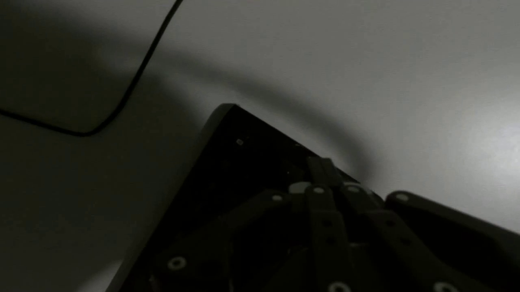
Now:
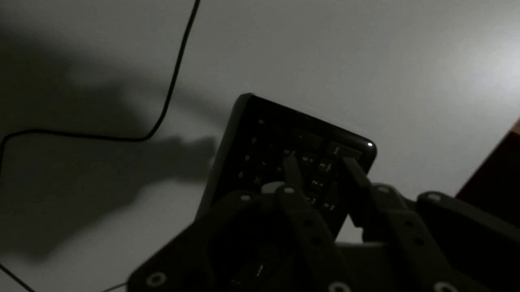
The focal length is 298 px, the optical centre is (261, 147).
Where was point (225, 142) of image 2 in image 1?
[190, 159]
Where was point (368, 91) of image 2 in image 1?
[384, 131]
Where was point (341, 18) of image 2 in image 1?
[366, 35]
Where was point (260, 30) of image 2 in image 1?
[263, 29]
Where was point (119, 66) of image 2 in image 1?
[80, 38]
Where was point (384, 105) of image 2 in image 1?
[402, 153]
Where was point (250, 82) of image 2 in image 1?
[237, 92]
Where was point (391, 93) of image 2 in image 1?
[413, 140]
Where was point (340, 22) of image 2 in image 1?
[364, 38]
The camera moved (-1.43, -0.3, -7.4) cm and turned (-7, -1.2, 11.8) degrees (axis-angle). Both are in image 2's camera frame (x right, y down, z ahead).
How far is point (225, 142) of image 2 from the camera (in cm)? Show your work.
In image 1: (190, 159)
Lens distortion: small
With the camera's turn undone = (190, 159) rotated by (7, 1.2, -11.8) degrees = (197, 136)
Parallax in x = 197 - 225 = -28 px
Pixels from centre = 197 - 261 = -64 px
Depth = (focal length · move right - pixels from centre · move ahead) / parallax = (298 · (-1.43) - (-64) · (-7.4)) / (-28) = (-426.14 - 473.6) / (-28) = -899.74 / (-28) = 32.1 cm
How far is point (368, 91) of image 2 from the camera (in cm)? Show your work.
In image 1: (384, 131)
Lens distortion: small
With the camera's turn undone = (384, 131) rotated by (7, 1.2, -11.8) degrees = (384, 68)
Parallax in y = 68 - 91 = -23 px
Pixels from centre = 68 - 147 = -79 px
Depth = (focal length · move down - pixels from centre · move ahead) / parallax = (298 · (-0.3) - (-79) · (-7.4)) / (-23) = (-89.4 - 584.6) / (-23) = -674 / (-23) = 29.3 cm
